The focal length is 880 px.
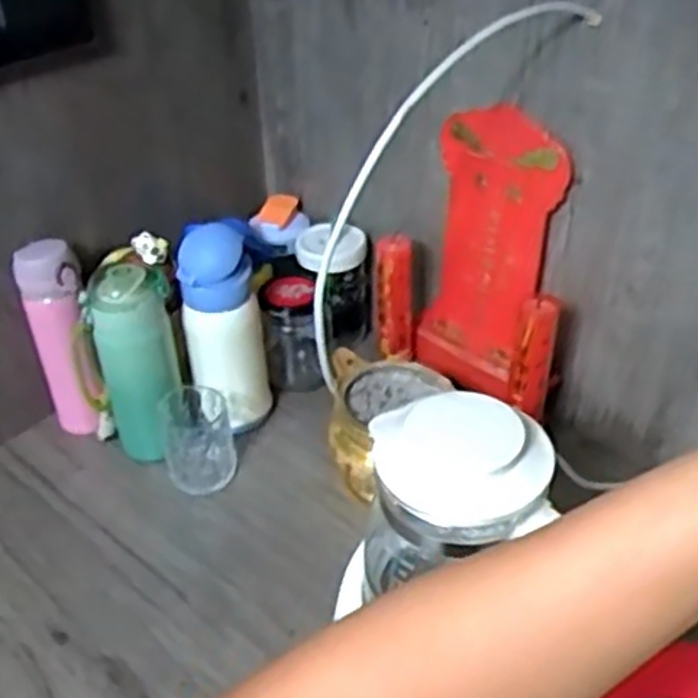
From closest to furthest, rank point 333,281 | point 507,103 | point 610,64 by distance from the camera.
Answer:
point 610,64
point 507,103
point 333,281

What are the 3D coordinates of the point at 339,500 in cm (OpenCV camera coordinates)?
(-1.0, 15.7, 91.0)

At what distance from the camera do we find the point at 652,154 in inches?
28.91

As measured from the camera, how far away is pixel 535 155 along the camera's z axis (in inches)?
31.87

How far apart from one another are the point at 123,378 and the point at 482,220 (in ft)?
1.28

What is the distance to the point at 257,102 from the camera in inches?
40.75

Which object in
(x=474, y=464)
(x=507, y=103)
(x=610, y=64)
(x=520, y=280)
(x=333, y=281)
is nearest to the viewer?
(x=474, y=464)

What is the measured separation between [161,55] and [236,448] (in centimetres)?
42.1

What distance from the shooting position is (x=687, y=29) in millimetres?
663

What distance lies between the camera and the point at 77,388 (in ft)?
3.03

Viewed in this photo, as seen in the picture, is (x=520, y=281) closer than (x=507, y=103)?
No

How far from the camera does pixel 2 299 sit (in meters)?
0.86

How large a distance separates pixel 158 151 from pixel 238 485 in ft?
1.25

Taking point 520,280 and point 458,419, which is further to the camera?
point 520,280

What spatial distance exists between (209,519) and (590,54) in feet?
1.77

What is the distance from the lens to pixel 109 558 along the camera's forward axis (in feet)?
2.56

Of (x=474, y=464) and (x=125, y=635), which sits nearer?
(x=474, y=464)

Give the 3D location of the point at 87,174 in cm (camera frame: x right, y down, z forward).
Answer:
(-27.1, -18.1, 90.7)

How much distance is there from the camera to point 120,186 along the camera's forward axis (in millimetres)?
956

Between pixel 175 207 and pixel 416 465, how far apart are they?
0.57 meters

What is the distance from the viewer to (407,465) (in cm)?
57.0

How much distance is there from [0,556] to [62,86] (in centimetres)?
44.8

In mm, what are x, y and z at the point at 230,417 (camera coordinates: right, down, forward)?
(-125, 73, 925)
